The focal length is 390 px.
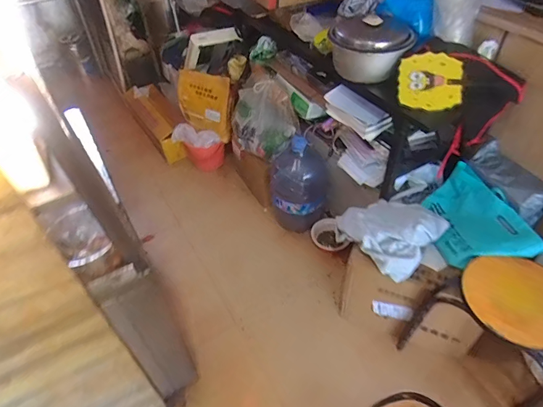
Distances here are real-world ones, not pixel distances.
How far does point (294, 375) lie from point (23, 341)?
843 mm

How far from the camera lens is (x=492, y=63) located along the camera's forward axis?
1070 mm

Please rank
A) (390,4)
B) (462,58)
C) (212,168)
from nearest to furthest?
(462,58) < (390,4) < (212,168)

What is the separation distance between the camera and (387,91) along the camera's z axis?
1.130 m

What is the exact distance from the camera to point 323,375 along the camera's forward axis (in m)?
1.301

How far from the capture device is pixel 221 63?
196.1 cm

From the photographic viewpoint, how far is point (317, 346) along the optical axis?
4.467 ft

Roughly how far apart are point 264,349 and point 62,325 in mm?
748

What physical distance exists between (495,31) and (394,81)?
34.1cm

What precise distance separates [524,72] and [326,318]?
39.50 inches

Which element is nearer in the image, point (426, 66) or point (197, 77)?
point (426, 66)

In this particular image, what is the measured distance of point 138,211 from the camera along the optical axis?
1.862 meters

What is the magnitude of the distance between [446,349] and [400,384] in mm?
226

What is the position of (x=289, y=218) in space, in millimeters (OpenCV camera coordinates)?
(82, 70, 1794)

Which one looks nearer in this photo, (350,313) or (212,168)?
(350,313)

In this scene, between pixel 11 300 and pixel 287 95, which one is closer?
pixel 11 300

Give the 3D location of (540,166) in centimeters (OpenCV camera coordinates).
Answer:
(85.2, -11.6, 122.2)

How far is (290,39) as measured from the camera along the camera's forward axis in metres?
1.523

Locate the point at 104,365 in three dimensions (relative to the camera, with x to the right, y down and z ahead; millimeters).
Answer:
(-399, 389, 924)

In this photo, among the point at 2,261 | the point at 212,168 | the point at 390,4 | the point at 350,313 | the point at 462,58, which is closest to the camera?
the point at 2,261

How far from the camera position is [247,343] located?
4.429ft

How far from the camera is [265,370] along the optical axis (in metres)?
1.296

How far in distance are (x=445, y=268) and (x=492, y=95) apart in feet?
1.676
